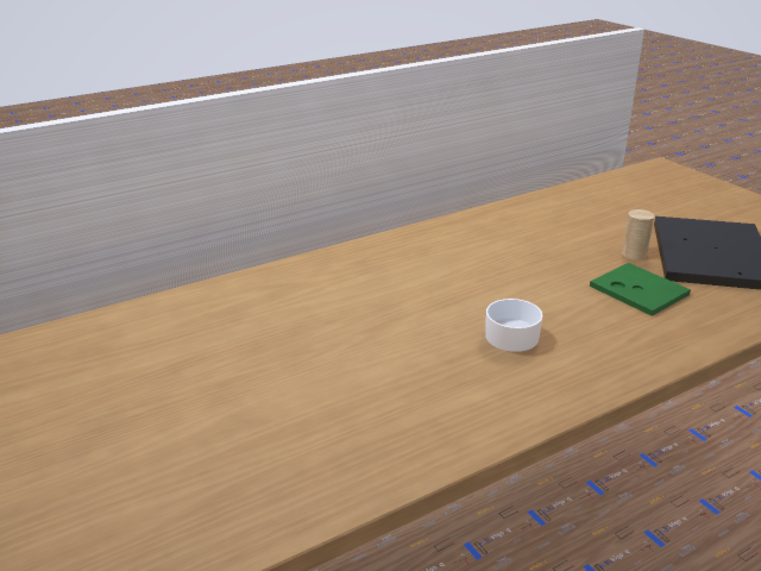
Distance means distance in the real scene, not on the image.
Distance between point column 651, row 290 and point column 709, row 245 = 0.198 m
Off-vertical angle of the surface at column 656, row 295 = 90°
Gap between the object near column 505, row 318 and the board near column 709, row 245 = 0.275 m
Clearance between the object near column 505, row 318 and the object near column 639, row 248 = 0.294 m
